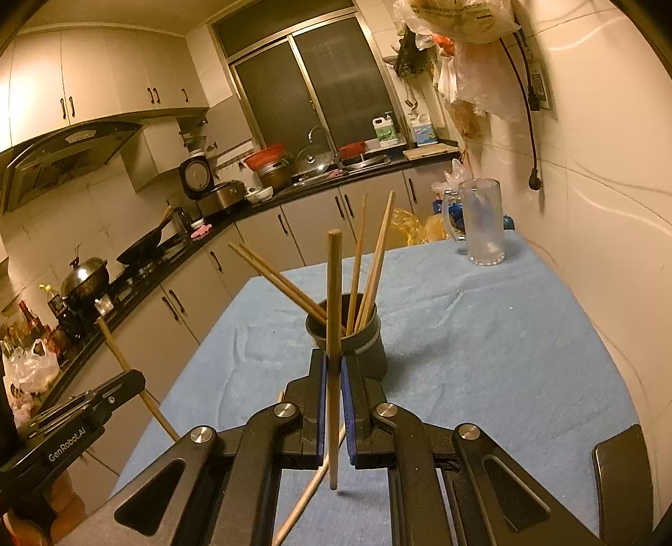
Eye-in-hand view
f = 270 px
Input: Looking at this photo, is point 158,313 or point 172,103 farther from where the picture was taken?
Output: point 172,103
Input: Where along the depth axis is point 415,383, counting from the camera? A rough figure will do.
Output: 0.29 metres
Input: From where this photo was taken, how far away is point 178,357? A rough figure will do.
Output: 1.03 metres
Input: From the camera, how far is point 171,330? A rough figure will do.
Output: 1.03 metres
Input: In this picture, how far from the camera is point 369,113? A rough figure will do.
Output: 1.75 metres
